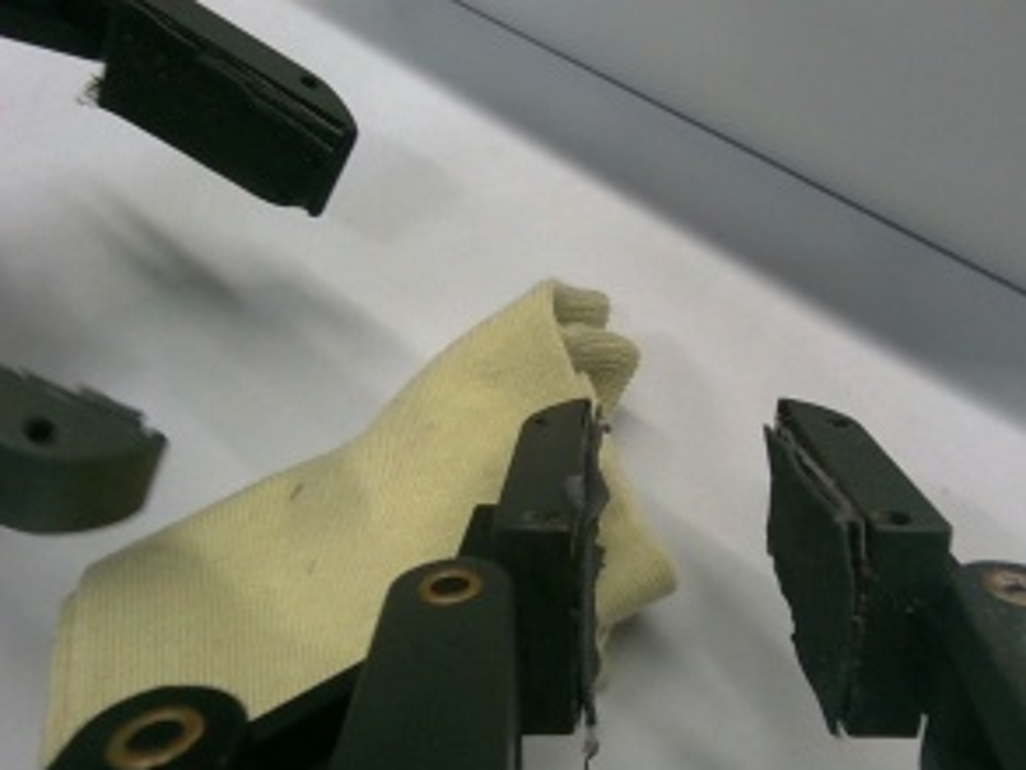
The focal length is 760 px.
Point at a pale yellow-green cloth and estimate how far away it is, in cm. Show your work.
Location: (229, 607)
Opposite edges: (45, 725), (635, 354)
Apparent span = √((635 − 45)² + (725 − 354)²) = 697 px
True span ≈ 9.3 cm
Depth = focal length × true span ÷ apparent span = 760 × 9.3 ÷ 697 = 10.1 cm
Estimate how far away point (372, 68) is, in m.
0.219
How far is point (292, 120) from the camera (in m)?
0.135
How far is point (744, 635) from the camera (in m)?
0.124
